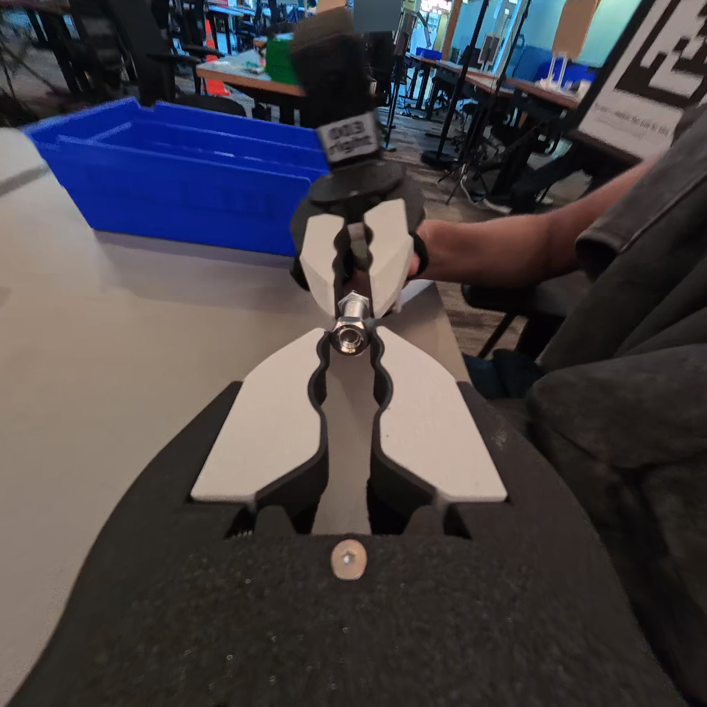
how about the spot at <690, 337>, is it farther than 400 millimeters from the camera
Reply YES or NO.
NO

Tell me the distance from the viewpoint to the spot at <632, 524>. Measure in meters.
Approximately 0.220 meters.

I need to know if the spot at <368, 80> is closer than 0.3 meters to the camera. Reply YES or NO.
YES

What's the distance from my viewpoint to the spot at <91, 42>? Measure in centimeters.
I'd estimate 225.0 centimeters.

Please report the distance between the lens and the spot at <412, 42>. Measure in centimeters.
The camera is 479.4 centimeters from the spot at <412, 42>.

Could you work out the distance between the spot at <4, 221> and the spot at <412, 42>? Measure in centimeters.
About 673.3 centimeters, straight-line.

